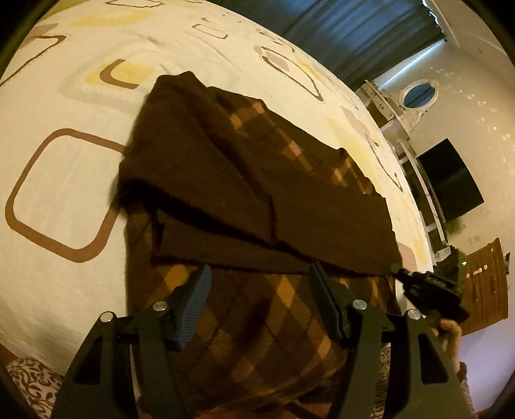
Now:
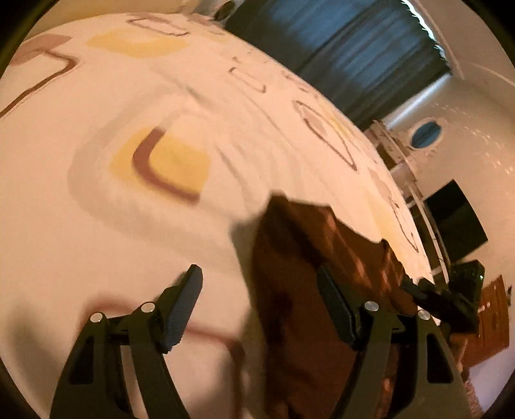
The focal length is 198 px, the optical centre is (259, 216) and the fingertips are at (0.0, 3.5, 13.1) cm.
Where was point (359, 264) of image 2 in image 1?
[293, 145]
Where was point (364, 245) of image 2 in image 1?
[308, 140]
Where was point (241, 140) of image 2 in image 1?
[183, 61]
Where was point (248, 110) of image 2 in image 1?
[200, 48]
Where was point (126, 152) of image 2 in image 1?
[96, 72]
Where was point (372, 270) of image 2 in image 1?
[318, 160]
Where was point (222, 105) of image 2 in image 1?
[175, 45]
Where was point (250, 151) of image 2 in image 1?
[189, 66]
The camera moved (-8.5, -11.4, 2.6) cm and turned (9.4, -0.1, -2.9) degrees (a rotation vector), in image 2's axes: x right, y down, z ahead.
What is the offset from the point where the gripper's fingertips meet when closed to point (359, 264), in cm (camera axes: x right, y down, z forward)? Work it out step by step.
Same point in image 1: (293, 145)
Lens distortion: too large to triangulate
Depth ≈ 23.9 cm
Right of the camera ≈ 13.6 cm
Down from the camera ≈ 6.5 cm
From the fingertips = (right, down, depth) - fingertips = (13.6, 6.5, 23.9) - (0.0, 3.5, 13.1) = (13.6, 3.0, 10.8) cm
Between the fingers? no
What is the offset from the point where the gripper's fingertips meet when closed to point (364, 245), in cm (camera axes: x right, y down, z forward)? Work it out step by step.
Same point in image 1: (308, 140)
Lens distortion: too large to triangulate
Depth ≈ 27.7 cm
Right of the camera ≈ 16.5 cm
Down from the camera ≈ 4.6 cm
From the fingertips = (right, down, depth) - fingertips = (16.5, 4.6, 27.7) - (0.0, 3.5, 13.1) = (16.5, 1.1, 14.6) cm
Between the fingers? no
